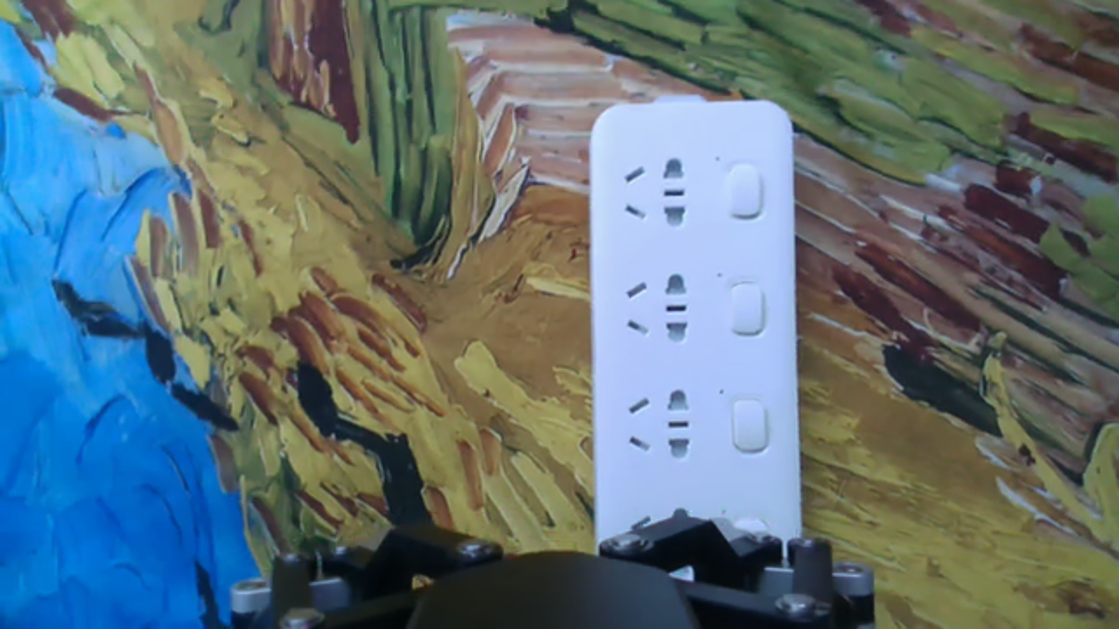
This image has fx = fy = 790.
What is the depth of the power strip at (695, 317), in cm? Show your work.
Real size ≈ 7.3 cm
Edges: (594, 320), (795, 316)
Size in the image = √((795 - 594)² + (320 - 316)²) = 201 px
Distance from the camera = focal length × real size / size in the image = 790 × 7.3 / 201 = 28.7 cm
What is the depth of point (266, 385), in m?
0.31
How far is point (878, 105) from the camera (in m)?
0.31
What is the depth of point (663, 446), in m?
0.28
